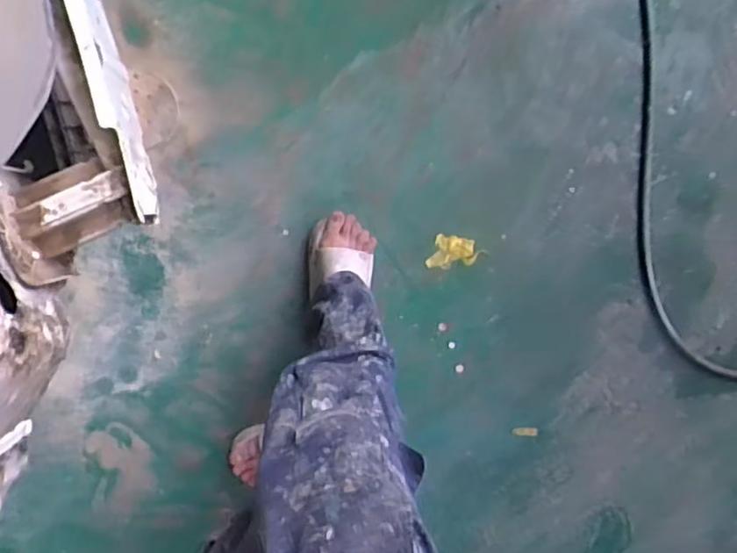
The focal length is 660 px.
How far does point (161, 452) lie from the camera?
121.5 cm

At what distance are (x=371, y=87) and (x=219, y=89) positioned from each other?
27.3cm

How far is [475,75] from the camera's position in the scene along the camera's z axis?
1.218 meters

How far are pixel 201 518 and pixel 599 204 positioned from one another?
941mm

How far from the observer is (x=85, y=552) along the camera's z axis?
1198mm

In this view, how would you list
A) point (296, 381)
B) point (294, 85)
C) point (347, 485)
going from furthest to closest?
1. point (294, 85)
2. point (296, 381)
3. point (347, 485)

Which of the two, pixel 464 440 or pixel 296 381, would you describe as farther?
pixel 464 440

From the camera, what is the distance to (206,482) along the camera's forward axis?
3.966ft

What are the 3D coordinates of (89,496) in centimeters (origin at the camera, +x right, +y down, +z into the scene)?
(-51.2, 40.3, 120.4)

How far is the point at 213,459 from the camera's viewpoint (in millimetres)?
1212

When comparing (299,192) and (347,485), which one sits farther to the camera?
(299,192)

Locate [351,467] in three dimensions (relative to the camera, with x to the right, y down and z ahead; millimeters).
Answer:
(-16, 178, 612)

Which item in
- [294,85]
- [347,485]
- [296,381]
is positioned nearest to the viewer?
[347,485]

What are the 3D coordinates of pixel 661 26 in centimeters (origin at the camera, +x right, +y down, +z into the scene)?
(55.7, -47.5, 125.1)

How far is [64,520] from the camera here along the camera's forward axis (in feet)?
3.929

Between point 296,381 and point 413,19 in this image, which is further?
point 413,19

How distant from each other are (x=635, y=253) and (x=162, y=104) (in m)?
0.910

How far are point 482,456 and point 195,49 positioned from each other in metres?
0.925

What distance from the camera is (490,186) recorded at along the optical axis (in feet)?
4.067

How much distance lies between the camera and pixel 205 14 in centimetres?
117.5

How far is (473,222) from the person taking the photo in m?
1.241

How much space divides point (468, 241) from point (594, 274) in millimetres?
242

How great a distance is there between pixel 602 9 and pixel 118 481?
1.256 metres
